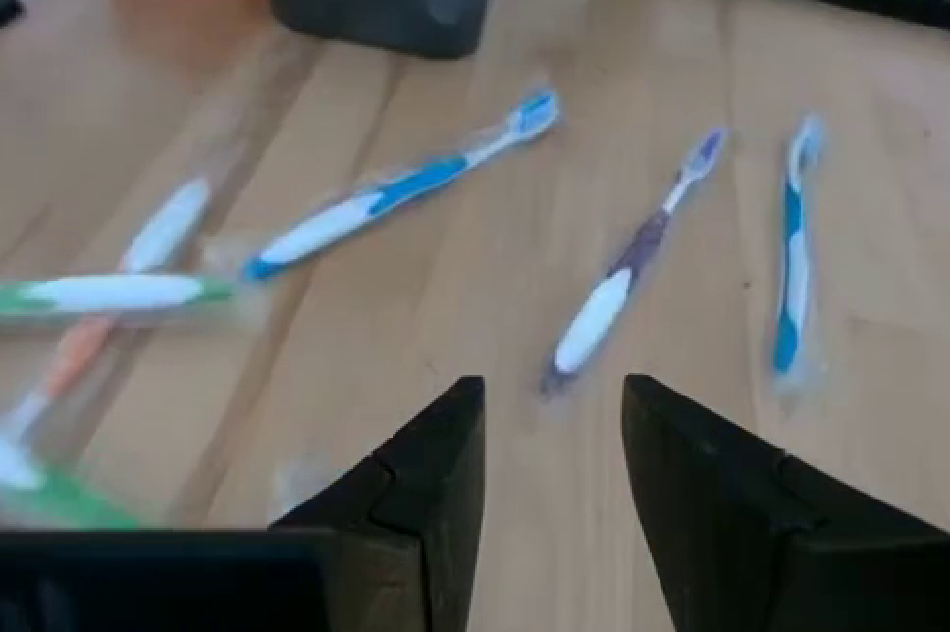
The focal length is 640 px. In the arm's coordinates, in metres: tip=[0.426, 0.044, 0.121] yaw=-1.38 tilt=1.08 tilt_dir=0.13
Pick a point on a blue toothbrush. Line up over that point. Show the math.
Blue toothbrush: pixel (807, 144)
Spot straight below the gripper: (484, 595)
Error right in the image ≈ 0.183 m
Error up in the image ≈ 0.246 m
Image right, in the arm's axes = (cos(yaw), sin(yaw)) = (cos(-1.38), sin(-1.38)) = (0.190, -0.982)
Image up, in the arm's axes = (-sin(yaw), cos(yaw)) = (0.982, 0.190)
Move = error right × image right + error up × image up = 0.183 × (0.190, -0.982) + 0.246 × (0.982, 0.190) = (0.276, -0.133) m
New position = tip + move = (0.426, 0.044) + (0.276, -0.133) = (0.702, -0.089) m
Length of the move = √(0.276² + (-0.133)²) = 0.306 m
Already lined up (within 0.02 m)? 0.306 ≥ 0.02, so no
